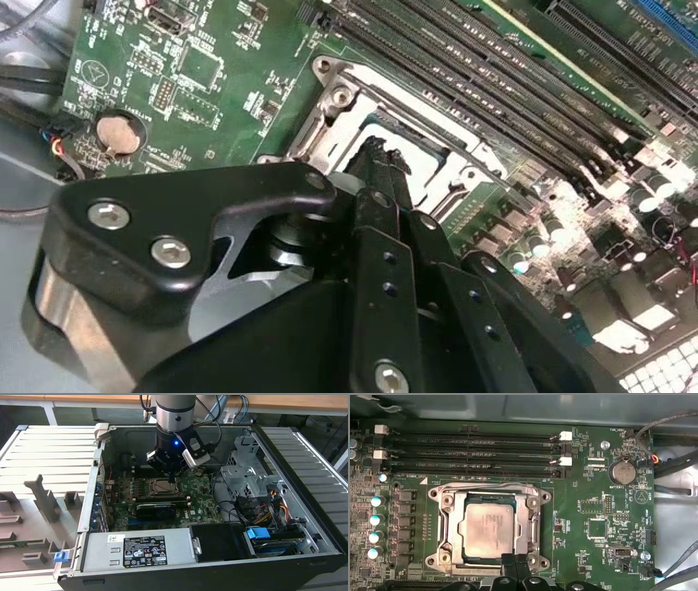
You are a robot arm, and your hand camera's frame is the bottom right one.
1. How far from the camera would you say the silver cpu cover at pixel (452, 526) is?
19.8 cm
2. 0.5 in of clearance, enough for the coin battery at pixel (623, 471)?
No
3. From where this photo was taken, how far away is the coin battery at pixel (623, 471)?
20.7 cm
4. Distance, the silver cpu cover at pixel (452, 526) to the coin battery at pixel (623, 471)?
14.9 cm
